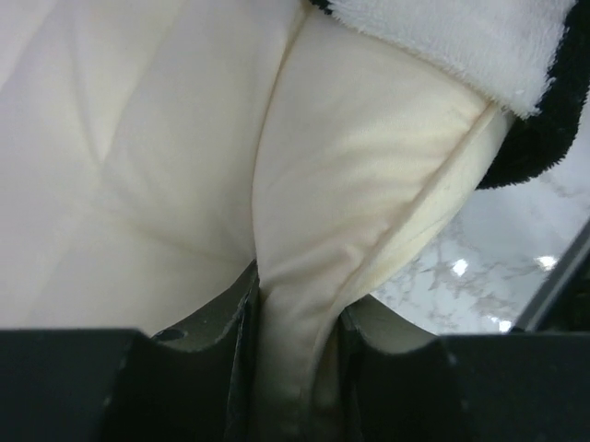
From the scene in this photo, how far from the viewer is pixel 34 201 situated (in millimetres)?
202

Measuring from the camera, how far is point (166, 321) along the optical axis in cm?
21.9

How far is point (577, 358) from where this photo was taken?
0.109 ft

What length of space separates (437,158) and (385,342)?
0.199ft

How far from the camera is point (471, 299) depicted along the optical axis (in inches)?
14.62

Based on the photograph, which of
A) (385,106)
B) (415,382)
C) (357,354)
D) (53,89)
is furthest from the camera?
(53,89)

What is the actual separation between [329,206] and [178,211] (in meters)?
0.12

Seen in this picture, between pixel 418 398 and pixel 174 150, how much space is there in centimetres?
18.4

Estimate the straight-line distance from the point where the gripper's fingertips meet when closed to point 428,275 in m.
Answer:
0.24

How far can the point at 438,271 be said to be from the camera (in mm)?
355

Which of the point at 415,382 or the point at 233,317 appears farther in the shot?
the point at 233,317

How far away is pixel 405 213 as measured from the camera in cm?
10.3

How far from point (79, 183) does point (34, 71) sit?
6.8 centimetres

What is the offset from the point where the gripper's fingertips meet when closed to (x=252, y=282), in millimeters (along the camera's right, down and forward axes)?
(-14, 0, -35)

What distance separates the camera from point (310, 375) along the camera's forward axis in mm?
89

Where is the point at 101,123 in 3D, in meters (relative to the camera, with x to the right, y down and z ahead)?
(-0.109, -0.054, 0.196)

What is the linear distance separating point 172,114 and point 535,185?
389mm

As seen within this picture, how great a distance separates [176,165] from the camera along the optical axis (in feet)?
0.64

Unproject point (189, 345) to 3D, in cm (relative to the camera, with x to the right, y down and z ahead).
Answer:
(-2.0, 2.2, 6.5)

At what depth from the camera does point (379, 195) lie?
10.4 cm

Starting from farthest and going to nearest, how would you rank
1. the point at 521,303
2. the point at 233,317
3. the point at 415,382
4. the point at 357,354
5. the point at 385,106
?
the point at 521,303 → the point at 385,106 → the point at 233,317 → the point at 357,354 → the point at 415,382

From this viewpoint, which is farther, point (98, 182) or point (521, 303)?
point (521, 303)

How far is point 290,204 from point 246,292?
31mm

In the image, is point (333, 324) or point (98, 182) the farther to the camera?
point (98, 182)

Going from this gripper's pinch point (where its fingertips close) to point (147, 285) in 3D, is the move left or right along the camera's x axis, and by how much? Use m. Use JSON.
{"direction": "left", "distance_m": 0.089}

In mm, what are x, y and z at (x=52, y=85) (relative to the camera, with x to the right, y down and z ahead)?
(-139, -77, 200)

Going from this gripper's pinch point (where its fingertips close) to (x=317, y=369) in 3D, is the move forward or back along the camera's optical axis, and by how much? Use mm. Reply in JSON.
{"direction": "back", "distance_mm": 59}
